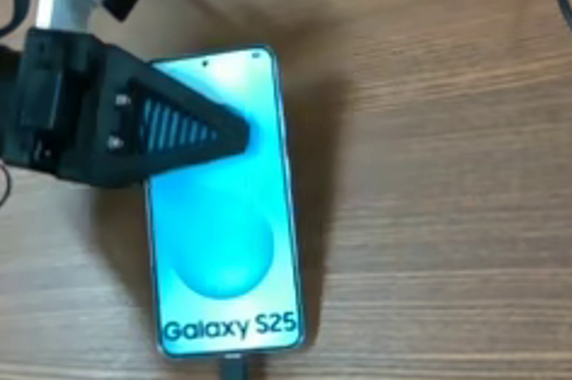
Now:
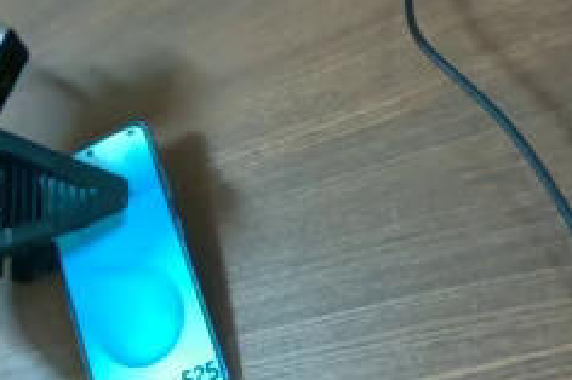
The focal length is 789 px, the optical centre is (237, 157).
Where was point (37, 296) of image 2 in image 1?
[125, 201]
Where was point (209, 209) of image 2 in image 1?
[318, 147]
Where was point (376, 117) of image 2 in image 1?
[514, 80]
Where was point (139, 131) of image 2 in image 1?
[264, 55]
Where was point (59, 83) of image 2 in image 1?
out of view
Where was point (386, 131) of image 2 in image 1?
[522, 97]
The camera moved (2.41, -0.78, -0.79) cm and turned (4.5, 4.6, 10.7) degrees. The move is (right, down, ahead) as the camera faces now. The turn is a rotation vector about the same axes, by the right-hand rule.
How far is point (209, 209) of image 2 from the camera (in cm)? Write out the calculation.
Same point in image 1: (318, 147)
Lens distortion: small
Without the rotation = (318, 147) rotated by (-4.5, -4.6, -10.7) degrees = (257, 200)
Disparity in x = 257 − 209 = 48 px
Pixels from centre = 257 − 237 = 20 px
Depth = (focal length × move right − pixels from centre × move ahead) ÷ disparity = (789 × 2.41 − 20 × (-0.79)) ÷ 48 = (1901.49 − (-15.8)) ÷ 48 = 1917.29 ÷ 48 = 39.9 cm
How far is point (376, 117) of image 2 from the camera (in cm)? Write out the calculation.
Same point in image 1: (514, 80)
Lens distortion: small
Without the rotation = (514, 80) rotated by (-4.5, -4.6, -10.7) degrees = (431, 100)
Disparity in x = 431 − 376 = 55 px
Pixels from centre = 431 − 237 = 194 px
Depth = (focal length × move right − pixels from centre × move ahead) ÷ disparity = (789 × 2.41 − 194 × (-0.79)) ÷ 55 = (1901.49 − (-153.26)) ÷ 55 = 2054.75 ÷ 55 = 37.4 cm
